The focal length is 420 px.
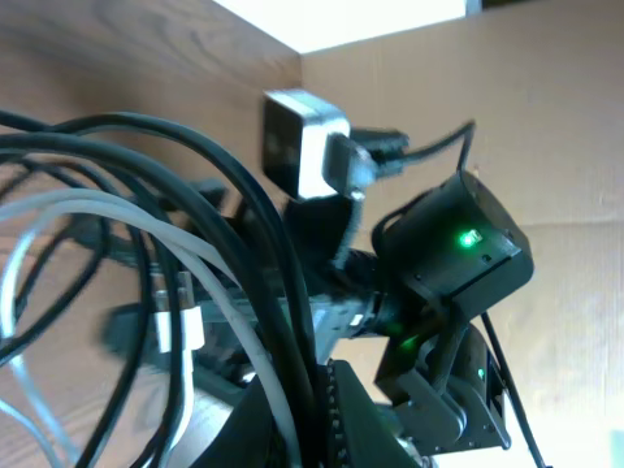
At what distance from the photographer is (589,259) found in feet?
2.58

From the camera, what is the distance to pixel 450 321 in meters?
0.25

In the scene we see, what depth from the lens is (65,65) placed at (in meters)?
0.42

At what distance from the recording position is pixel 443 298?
245 millimetres

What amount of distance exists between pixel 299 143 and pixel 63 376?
370 millimetres

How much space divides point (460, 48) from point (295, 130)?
2.547 ft

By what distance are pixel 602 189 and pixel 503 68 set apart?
28.7 cm

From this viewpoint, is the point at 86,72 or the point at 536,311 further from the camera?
the point at 536,311

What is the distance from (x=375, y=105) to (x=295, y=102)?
0.76 meters

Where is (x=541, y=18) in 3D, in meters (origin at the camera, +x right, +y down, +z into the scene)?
(0.419, -0.394, 0.770)

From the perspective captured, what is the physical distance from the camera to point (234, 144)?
2.297 ft

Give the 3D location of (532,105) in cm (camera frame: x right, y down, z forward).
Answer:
(41.2, -24.0, 79.1)

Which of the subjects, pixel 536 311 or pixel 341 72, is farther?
pixel 341 72

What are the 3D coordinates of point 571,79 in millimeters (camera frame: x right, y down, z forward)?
(469, -279, 762)

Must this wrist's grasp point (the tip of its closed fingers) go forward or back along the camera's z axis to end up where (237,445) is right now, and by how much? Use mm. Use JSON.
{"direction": "back", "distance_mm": 36}

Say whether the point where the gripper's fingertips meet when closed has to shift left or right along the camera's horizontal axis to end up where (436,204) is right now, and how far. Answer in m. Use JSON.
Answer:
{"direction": "right", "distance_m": 0.070}

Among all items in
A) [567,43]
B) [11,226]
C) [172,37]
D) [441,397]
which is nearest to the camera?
[441,397]

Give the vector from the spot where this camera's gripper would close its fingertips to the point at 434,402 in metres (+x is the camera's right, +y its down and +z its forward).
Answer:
(0.073, 0.064, 0.149)

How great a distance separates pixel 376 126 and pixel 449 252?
28.57 inches

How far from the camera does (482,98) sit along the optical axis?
2.702 feet

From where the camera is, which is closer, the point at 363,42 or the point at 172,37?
the point at 172,37

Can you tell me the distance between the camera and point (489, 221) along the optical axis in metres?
0.22

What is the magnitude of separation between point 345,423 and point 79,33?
0.51m

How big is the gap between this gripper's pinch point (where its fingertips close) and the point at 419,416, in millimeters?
184

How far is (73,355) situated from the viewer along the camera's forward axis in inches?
16.41

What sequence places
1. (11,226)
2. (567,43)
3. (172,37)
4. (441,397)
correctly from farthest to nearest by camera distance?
(567,43), (172,37), (11,226), (441,397)

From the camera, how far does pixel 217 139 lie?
657mm
